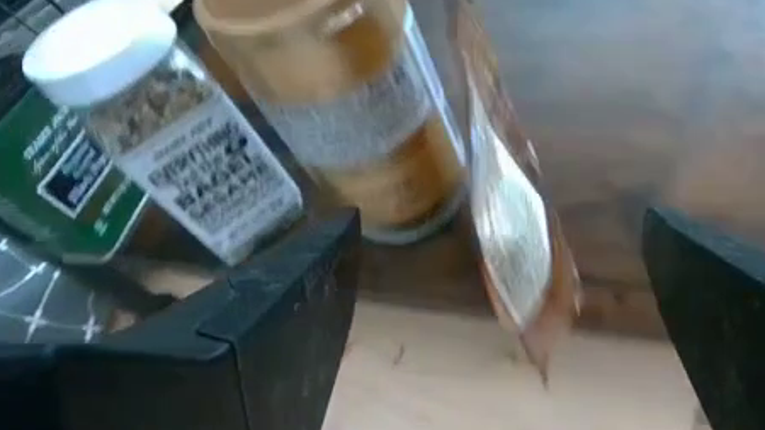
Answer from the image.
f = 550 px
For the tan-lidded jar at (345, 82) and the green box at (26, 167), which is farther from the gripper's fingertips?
the green box
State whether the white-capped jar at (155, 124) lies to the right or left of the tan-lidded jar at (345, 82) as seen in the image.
left
